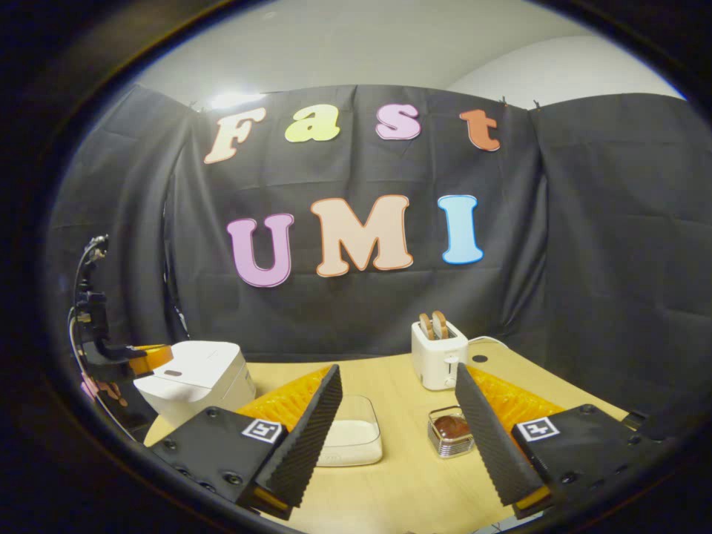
Work out how much farther the spot at [318, 123] lies from the camera than the spot at [499, 432] does. 77.1 centimeters.
Can you tell me whether the spot at [426, 124] or the spot at [339, 421] is closer to the camera? The spot at [339, 421].
Distance of the spot at [582, 308] from the lens? 64.7 centimeters.
What's the 3D distance the spot at [325, 277] to the spot at [318, 123]? 72.7 centimeters.
Find the distance between the spot at [295, 287] and the camera. 88.5 centimeters.
Camera distance of the spot at [325, 277]? 88.4 centimeters.
How far off is the spot at [499, 432] from the spot at [582, 308]? 108.0 centimeters.
How far is the spot at [339, 421] from the spot at [426, 124]? 128.8 centimeters.
